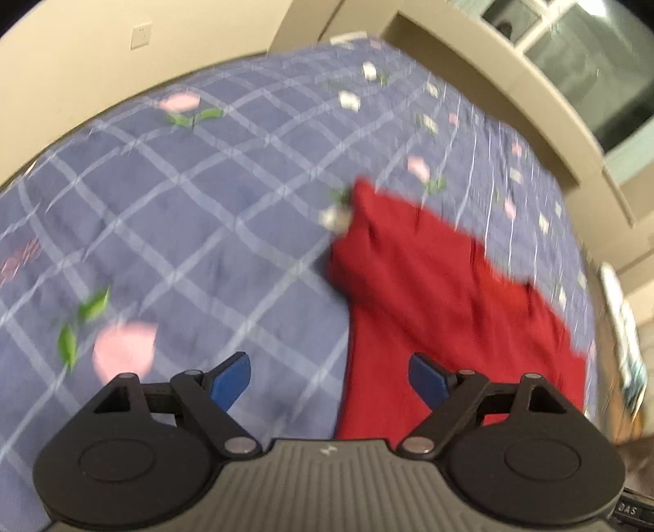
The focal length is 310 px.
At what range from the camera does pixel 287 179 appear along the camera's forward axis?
292 mm

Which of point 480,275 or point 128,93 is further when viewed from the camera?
point 128,93

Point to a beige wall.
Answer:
[82,53]

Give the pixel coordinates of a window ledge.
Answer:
[531,82]

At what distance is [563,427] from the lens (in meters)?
0.05

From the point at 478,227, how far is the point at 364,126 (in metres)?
0.24

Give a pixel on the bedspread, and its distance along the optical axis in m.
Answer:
[184, 213], 0.224 m

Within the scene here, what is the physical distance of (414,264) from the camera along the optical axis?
28.5 cm

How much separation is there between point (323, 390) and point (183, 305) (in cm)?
12.0

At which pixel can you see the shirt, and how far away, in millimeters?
(449, 310), 292 millimeters

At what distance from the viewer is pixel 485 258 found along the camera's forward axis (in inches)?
15.96

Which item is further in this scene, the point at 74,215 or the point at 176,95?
the point at 176,95

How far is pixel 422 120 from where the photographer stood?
21.63 inches

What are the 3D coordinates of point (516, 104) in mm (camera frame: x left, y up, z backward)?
(-928, 901, -1107)

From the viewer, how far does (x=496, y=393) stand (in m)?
0.08

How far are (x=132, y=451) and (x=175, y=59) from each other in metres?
1.40

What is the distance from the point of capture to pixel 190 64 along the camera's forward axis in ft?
3.19

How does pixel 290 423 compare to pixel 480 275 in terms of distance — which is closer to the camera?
pixel 290 423

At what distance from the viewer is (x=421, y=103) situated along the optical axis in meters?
0.61

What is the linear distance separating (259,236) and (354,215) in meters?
0.09

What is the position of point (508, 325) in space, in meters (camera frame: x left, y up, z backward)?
(-0.236, -0.053, -0.351)
